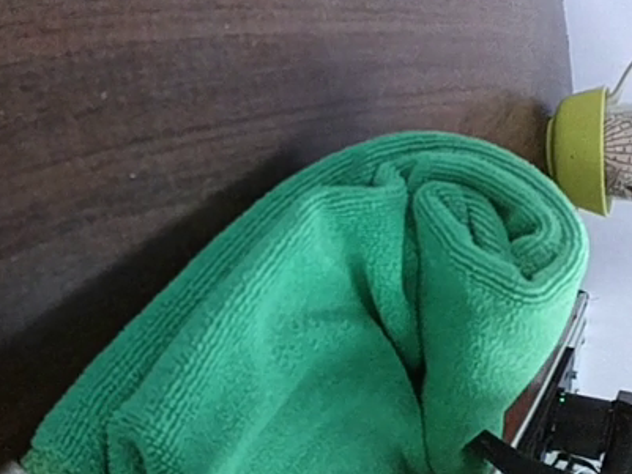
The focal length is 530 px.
Seen from the camera, pixel (555, 16) lies at a depth of 45.5 cm.
The z-distance from the camera to pixel (37, 436) is 9.3 cm.
The scene depth at pixel (161, 150) is 12.4 cm.
The distance between the lens and pixel (609, 13) is 51.4 cm.
The camera sees pixel (63, 282) at a depth of 10.5 cm.
